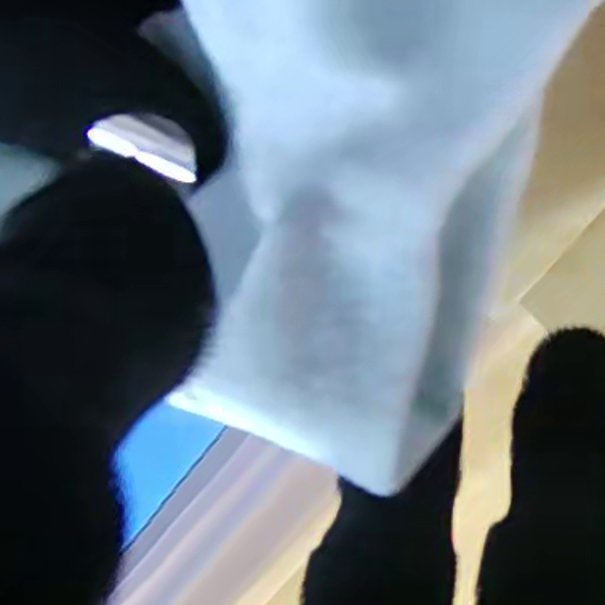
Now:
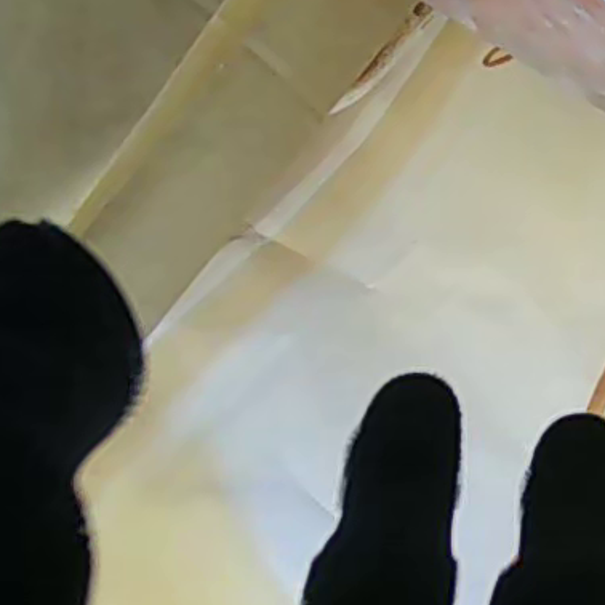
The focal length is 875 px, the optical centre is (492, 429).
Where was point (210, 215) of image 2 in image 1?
out of view
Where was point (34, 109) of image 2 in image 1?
[562, 98]
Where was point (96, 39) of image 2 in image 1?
out of view
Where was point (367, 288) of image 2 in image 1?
out of view
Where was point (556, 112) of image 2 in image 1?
out of view
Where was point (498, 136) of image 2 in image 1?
out of view
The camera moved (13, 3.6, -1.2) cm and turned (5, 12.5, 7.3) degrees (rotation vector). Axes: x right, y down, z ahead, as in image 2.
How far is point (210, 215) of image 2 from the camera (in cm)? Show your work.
In image 1: out of view, so can't triangulate
Depth by eye: about 43.4 cm
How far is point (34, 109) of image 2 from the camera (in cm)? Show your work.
In image 1: (562, 98)
Lens distortion: small
Corrected for the turn = (562, 98) rotated by (-5, -12.5, -7.3) degrees = (334, 186)
Disparity in x = 334 - 34 = 300 px
Pixels from centre = 334 - 492 = -158 px
Depth = (focal length * move right - pixels from centre * move ahead) / disparity = (875 * 13 - (-158) * (-1.2)) / 300 = (11375 - 189.6) / 300 = 11185.4 / 300 = 37.3 cm
